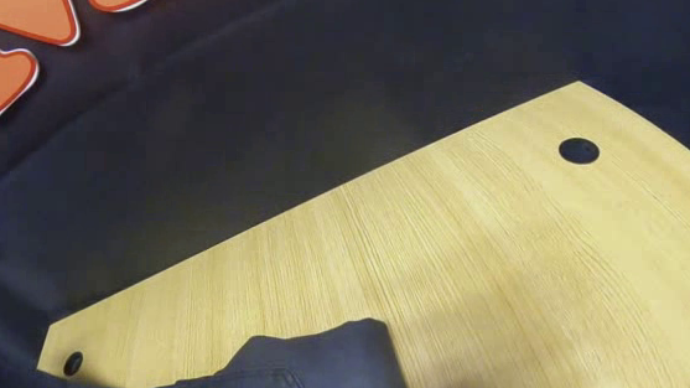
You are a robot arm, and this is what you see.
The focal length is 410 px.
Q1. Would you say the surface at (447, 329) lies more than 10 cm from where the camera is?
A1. yes

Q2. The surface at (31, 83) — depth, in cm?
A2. It's roughly 30.7 cm from the lens.

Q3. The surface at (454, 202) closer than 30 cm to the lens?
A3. no

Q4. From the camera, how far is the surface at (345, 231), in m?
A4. The camera is 0.498 m from the surface at (345, 231).

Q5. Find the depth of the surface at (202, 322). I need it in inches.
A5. Depth: 18.3 in.

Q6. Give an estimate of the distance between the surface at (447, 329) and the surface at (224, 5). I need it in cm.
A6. About 39.8 cm apart.

